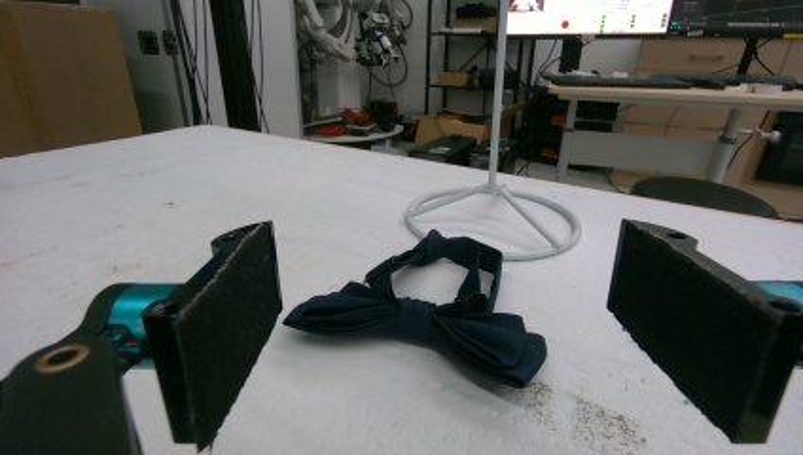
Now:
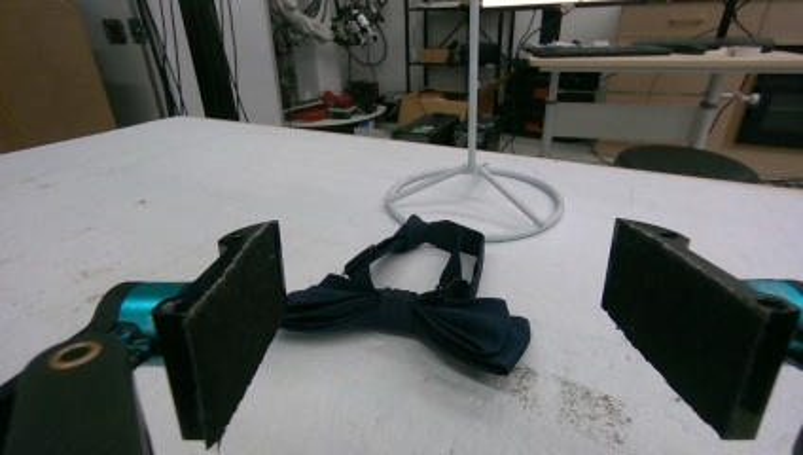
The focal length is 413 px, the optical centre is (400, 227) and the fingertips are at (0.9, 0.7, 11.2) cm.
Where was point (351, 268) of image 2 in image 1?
[371, 277]
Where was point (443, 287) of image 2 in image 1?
[461, 300]
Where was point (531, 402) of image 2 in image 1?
[545, 417]
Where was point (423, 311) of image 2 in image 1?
[442, 322]
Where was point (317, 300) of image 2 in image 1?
[338, 305]
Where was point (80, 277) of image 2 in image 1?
[110, 271]
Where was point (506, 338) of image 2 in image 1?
[523, 352]
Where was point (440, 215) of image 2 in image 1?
[459, 231]
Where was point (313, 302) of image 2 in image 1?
[334, 307]
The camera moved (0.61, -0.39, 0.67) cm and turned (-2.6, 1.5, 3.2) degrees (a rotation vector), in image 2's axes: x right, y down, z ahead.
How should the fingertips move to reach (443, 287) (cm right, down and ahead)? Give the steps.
Match in image 1: (461, 300)
Lens distortion: small, but the parallax is too slight for a reliable depth
Depth ≈ 19.8 cm
Right of the camera = (x - centre x) · depth / focal length = (443 - 400) · 19.8 / 413 = 2.1 cm
Down from the camera = (y - centre y) · depth / focal length = (287 - 227) · 19.8 / 413 = 2.9 cm
From the fingertips = (right, down, depth) - fingertips = (2.1, 2.9, 19.8) - (0.9, 0.7, 11.2) = (1.2, 2.2, 8.6) cm
Between the fingers? no
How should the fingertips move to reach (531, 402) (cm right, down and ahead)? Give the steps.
Match in image 1: (545, 417)
Lens distortion: small
With the camera's turn undone = (545, 417) rotated by (2.6, -1.5, -3.2) degrees = (540, 385)
Parallax in y = 385 - 402 = -17 px
Pixels from centre = 385 - 227 = 158 px
Depth = (focal length · move down - pixels from centre · move ahead) / parallax = (413 · (-0.39) - 158 · 0.67) / (-17) = (-161.07 - 105.86) / (-17) = -266.93 / (-17) = 15.7 cm
Right of the camera = (x - centre x) · depth / focal length = (531 - 400) · 15.7 / 413 = 5.0 cm
Down from the camera = (y - centre y) · depth / focal length = (402 - 227) · 15.7 / 413 = 6.7 cm
From the fingertips = (right, down, depth) - fingertips = (5.0, 6.7, 15.7) - (0.9, 0.7, 11.2) = (4.1, 6.0, 4.5) cm
Between the fingers? no
